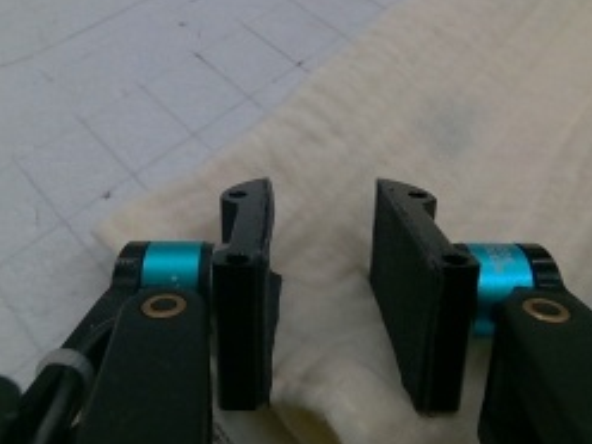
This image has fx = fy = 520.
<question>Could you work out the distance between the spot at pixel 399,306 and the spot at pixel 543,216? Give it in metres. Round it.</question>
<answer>Looks like 0.05 metres.</answer>
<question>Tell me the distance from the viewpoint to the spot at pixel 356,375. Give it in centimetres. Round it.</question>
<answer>9 centimetres or so.</answer>
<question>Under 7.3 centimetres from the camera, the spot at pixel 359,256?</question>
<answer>No.</answer>
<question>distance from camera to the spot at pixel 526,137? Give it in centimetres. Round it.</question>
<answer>Looks like 13 centimetres.</answer>
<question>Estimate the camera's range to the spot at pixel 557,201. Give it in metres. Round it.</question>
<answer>It's 0.11 metres away.</answer>
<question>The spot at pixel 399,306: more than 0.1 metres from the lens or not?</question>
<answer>No.</answer>
